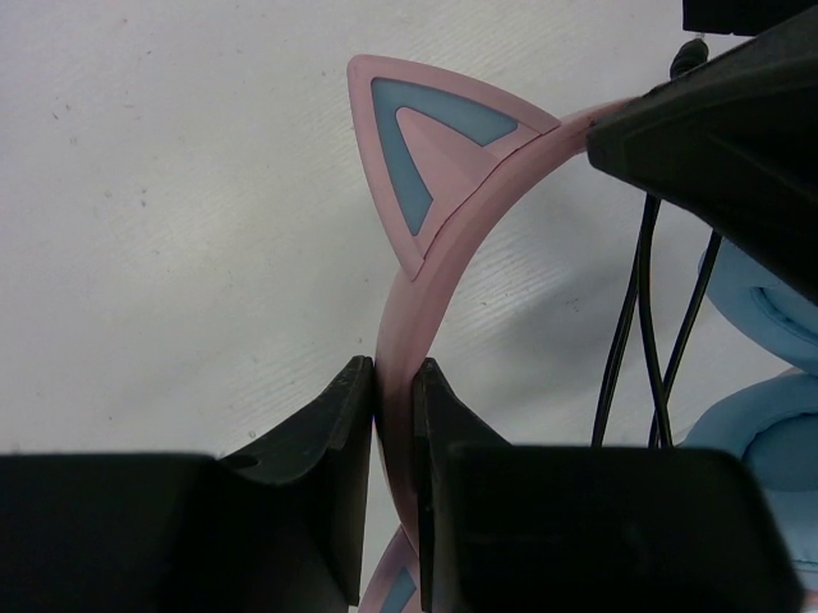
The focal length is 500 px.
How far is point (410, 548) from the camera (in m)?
0.149
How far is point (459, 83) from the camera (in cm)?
11.4
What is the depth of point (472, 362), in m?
0.299
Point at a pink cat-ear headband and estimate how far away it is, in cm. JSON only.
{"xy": [453, 147], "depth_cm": 11.7}
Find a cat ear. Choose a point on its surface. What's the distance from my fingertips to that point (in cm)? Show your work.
Where the fingertips would meet: at (392, 368), depth ≈ 14.9 cm
Cat ear: at (436, 128), depth ≈ 11.6 cm
Ahead = object depth - fingertip depth = 11.6 - 14.9 = -3.3 cm
Right of the fingertips ≈ 1.1 cm
Down from the fingertips ≈ -5.9 cm
Distance = √(ahead² + right² + down²) = √((-3.3)² + 1.1² + (-5.9)²) = 6.8 cm
